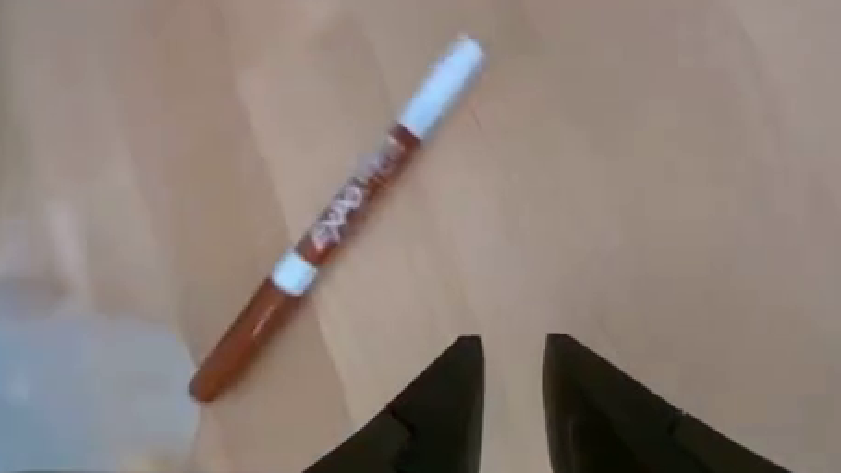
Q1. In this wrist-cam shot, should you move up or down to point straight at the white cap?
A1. Up

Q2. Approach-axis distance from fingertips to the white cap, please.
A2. 8.4 centimeters

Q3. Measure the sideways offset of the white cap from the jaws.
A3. Left by 1.2 centimeters

